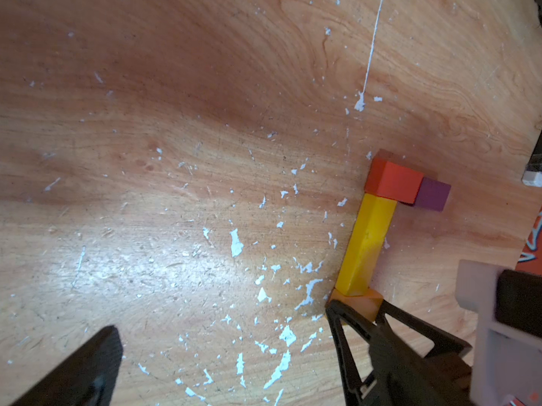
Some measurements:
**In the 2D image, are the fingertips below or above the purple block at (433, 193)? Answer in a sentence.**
In the 2D image, the fingertips are below the purple block at (433, 193).

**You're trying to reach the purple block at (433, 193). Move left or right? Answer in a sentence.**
To bring the tool in line with the purple block at (433, 193), nudge it right.

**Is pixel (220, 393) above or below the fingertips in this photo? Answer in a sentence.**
Pixel (220, 393) appears below the fingertips in the photo.

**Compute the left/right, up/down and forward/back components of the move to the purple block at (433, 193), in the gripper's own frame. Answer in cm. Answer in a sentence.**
In the end effector's frame, the offset from the fingertips to the purple block at (433, 193) is 19.1 centimetres right, 2.6 centimetres down and 16.8 centimetres forward.

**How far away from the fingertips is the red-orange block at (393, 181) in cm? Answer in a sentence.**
Right now, the red-orange block at (393, 181) is 19.1 centimetres from the gripper tips.

